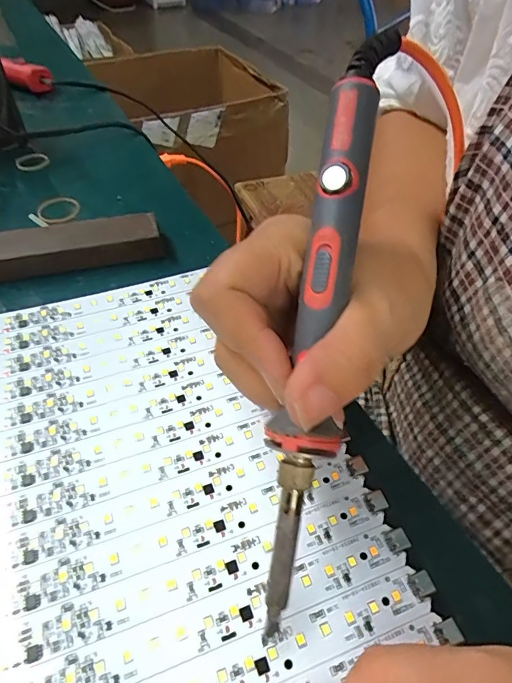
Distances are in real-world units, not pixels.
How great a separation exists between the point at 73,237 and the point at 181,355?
0.123 meters

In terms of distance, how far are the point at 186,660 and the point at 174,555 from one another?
3.6 centimetres

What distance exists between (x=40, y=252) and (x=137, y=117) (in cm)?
71.2

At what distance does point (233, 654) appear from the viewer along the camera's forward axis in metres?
0.161

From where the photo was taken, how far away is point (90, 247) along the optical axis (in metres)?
0.301

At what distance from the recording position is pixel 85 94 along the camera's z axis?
20.20 inches

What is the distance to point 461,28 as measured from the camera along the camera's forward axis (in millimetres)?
244

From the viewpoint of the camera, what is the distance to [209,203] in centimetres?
107.1

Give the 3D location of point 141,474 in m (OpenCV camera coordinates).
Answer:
(-0.053, 0.061, 0.205)

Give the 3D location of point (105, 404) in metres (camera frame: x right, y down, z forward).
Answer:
(-0.078, 0.033, 0.230)

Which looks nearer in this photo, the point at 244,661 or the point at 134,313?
the point at 244,661

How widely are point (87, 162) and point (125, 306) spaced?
0.657 feet

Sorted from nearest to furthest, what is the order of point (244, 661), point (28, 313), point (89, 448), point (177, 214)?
point (244, 661) < point (89, 448) < point (28, 313) < point (177, 214)

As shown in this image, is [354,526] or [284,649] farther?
[354,526]

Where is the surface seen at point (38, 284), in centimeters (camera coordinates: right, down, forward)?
(-14.9, -3.9, 30.4)

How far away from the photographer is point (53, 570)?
0.586 ft

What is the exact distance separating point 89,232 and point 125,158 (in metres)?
0.145

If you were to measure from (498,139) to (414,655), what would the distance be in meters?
0.211

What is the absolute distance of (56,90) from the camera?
508 millimetres

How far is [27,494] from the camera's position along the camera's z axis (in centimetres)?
19.8

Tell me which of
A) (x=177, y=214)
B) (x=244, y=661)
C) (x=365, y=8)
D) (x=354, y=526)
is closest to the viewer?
(x=244, y=661)

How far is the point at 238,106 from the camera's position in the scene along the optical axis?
96.4 centimetres

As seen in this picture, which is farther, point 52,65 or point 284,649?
point 52,65
